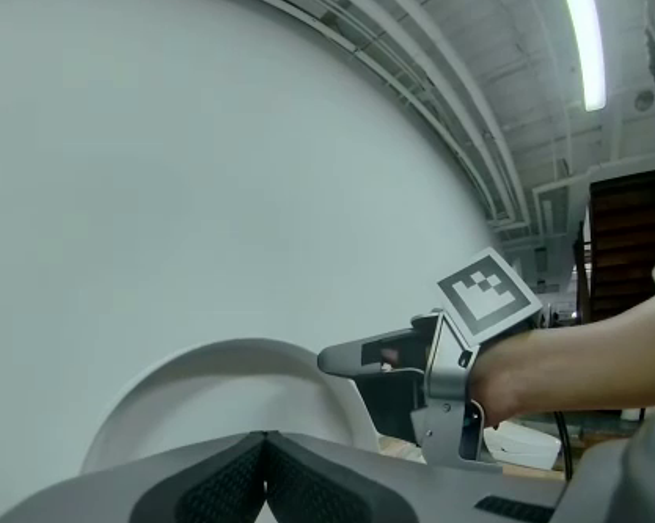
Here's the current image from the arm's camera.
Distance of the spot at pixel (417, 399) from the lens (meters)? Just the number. 0.184
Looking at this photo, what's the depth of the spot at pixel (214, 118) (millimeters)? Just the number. 557
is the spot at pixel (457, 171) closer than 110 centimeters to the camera no
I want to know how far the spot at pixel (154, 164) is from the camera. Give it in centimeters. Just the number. 42.0
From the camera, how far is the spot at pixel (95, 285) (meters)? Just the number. 0.288
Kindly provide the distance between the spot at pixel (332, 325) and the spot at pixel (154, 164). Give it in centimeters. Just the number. 60.0
